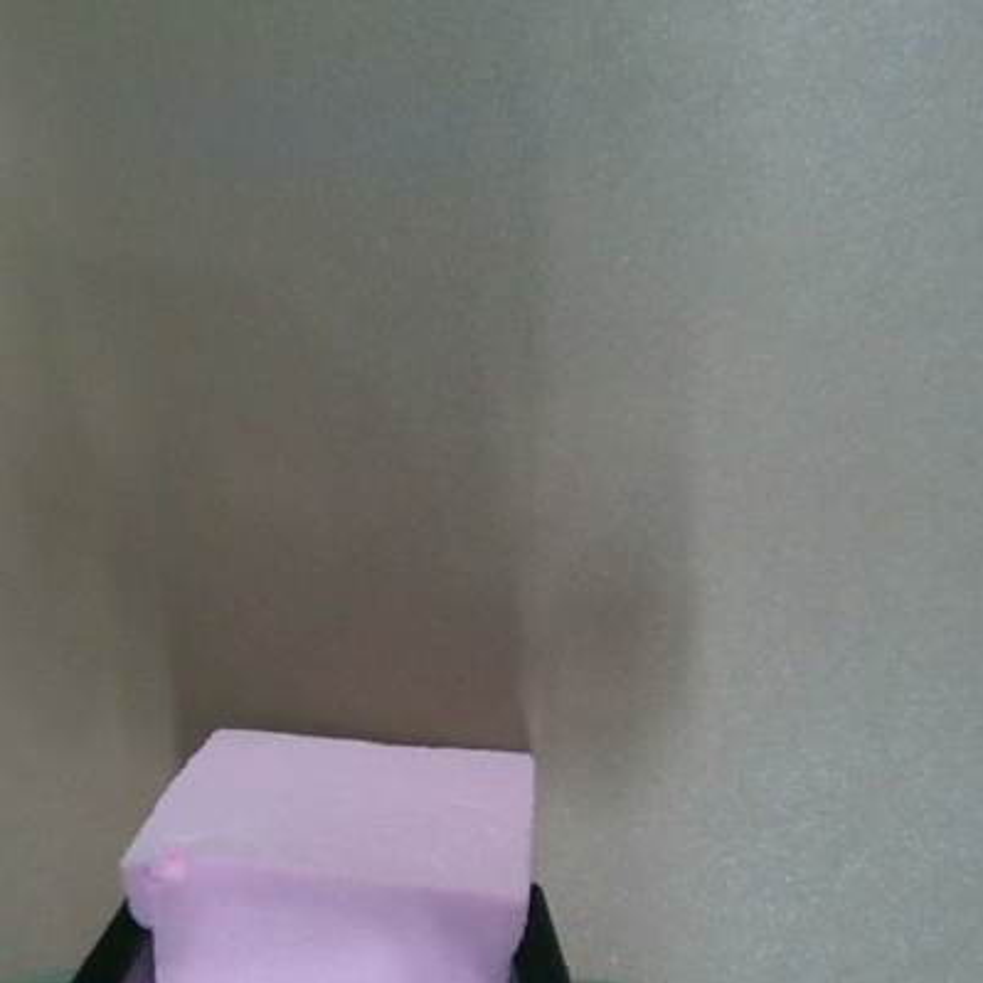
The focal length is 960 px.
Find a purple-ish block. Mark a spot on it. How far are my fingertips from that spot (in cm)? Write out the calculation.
Where the fingertips would meet: pixel (339, 963), depth ≈ 16.4 cm
Purple-ish block: pixel (328, 888), depth ≈ 12.7 cm
Forward = object depth − fingertip depth = 12.7 − 16.4 = -3.7 cm
Right of the fingertips ≈ 0.1 cm
Down from the fingertips ≈ -2.4 cm
Distance = √(forward² + right² + down²) = √((-3.7)² + 0.1² + (-2.4)²) = 4.4 cm
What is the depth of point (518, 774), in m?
0.170
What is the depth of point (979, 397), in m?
0.161
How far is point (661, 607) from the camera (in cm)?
17.6
